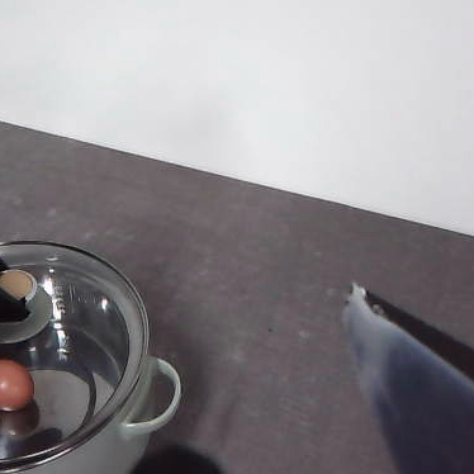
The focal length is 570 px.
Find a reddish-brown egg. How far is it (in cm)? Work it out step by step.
Pixel: (6, 382)
Edges: (6, 360), (6, 409)
Apparent size = 409 - 360 = 49 px
Actual size ≈ 4.4 cm
Distance = focal length · actual size / apparent size = 570 · 4.4 / 49 = 51.2 cm
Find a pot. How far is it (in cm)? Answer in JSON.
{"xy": [76, 441], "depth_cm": 43.7}
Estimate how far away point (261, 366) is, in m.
0.649
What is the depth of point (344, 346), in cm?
67.0
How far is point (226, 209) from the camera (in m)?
0.871
